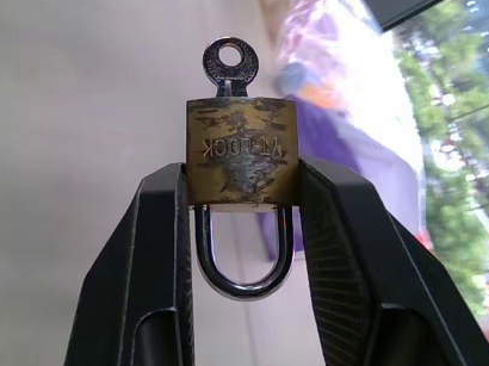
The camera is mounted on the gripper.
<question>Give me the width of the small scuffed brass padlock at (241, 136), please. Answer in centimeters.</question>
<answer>2.3</answer>
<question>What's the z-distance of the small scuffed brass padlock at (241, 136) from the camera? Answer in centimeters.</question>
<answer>10.0</answer>
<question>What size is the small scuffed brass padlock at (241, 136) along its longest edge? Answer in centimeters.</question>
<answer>6.2</answer>
